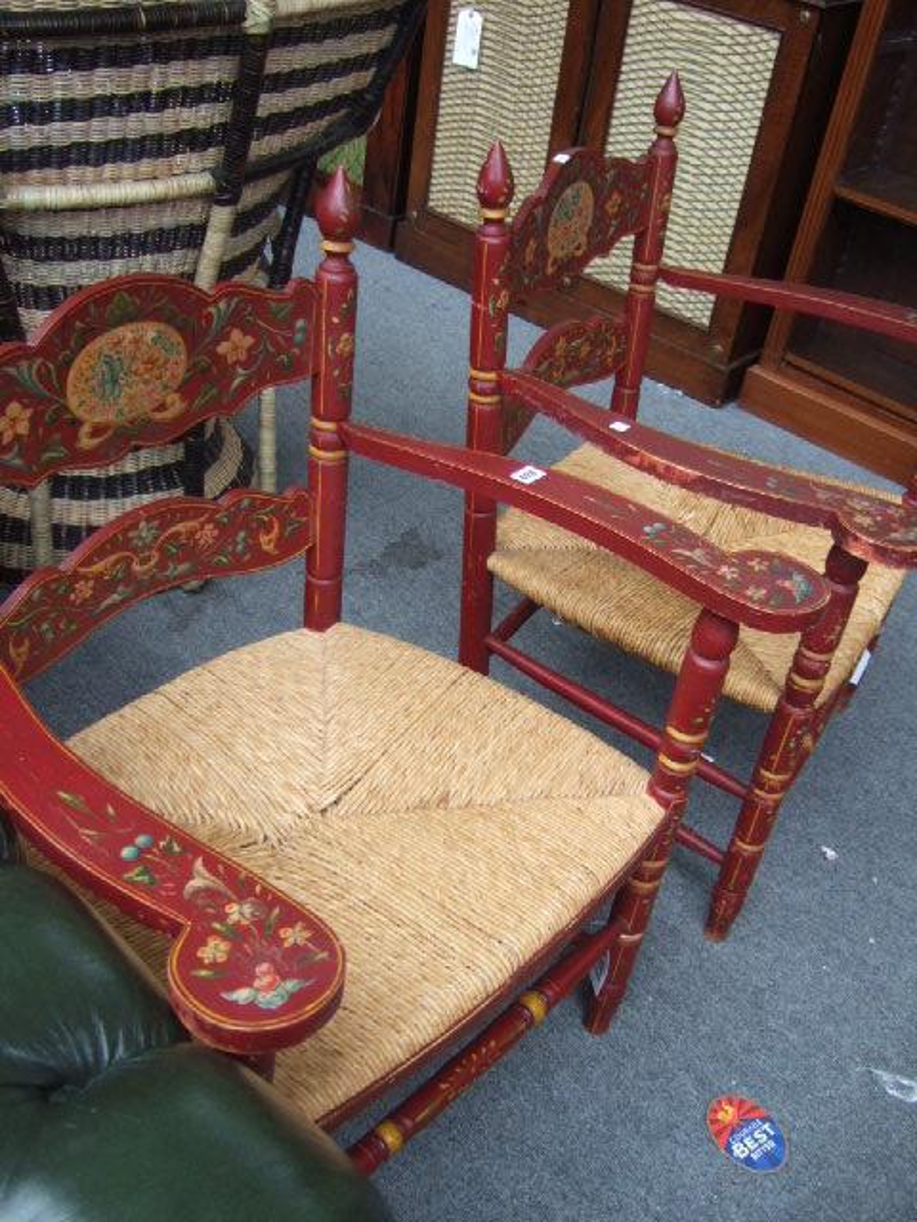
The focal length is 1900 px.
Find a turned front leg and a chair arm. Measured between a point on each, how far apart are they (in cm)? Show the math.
Turned front leg: pixel (667, 795), depth: about 208.1 cm
Chair arm: pixel (619, 531), depth: about 201.6 cm
Offset across the image: about 29.2 cm
Depth offset = 208.1 - 201.6 = 6.5 cm
Total distance = sqrt(offset across the image^2 + depth offset^2) = sqrt(29.2^2 + 6.5^2) = 29.9 cm
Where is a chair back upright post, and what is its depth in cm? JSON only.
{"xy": [486, 400], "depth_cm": 238.9}
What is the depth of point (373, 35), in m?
2.688
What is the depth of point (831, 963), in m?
2.560
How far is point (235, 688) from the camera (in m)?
2.157
